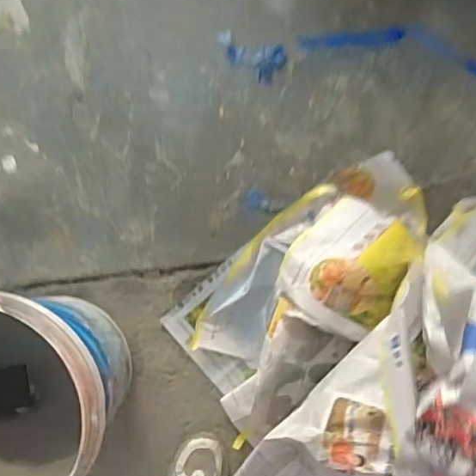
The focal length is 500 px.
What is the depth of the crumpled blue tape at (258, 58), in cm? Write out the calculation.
Edge pixels: (218, 42), (287, 59)
Physical size ≈ 13.6 cm
Size in pixels = √((287 - 218)² + (59 - 42)²) = 71 px
Depth = focal length × physical size / size in pixels = 500 × 13.6 / 71 = 95.8 cm
